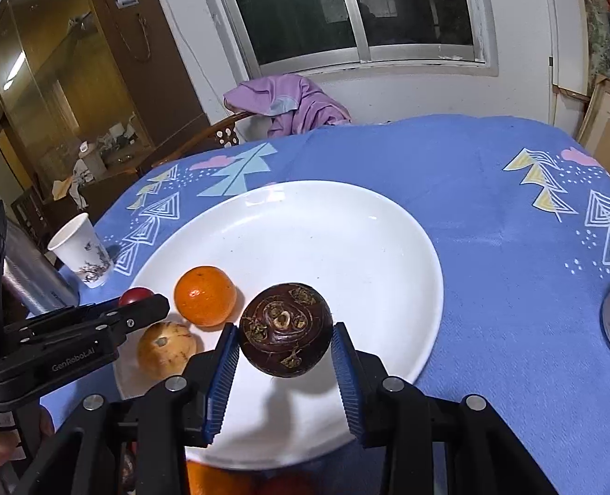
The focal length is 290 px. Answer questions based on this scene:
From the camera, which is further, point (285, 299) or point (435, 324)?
point (435, 324)

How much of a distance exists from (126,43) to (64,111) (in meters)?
0.675

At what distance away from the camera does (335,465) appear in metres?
0.127

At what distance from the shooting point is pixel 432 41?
3.022 ft

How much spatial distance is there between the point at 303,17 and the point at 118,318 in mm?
1395

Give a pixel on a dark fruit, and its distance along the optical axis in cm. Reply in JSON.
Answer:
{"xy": [284, 329], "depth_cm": 10.7}

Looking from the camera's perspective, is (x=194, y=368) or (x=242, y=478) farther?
(x=242, y=478)

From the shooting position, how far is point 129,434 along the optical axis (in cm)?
5.6

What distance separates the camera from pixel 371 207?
239mm

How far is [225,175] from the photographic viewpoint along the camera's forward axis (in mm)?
413

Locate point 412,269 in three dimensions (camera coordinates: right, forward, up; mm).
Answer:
(74, 187, -15)

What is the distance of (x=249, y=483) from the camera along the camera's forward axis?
107mm

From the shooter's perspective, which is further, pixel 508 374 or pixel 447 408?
pixel 508 374

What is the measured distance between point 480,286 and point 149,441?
22.3 centimetres

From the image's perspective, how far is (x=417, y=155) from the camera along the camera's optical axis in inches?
13.17

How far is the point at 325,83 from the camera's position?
107.8cm

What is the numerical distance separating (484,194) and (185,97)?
4.320 feet

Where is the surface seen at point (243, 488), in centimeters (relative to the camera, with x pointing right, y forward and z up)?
(-2.8, 10.1, -11.9)
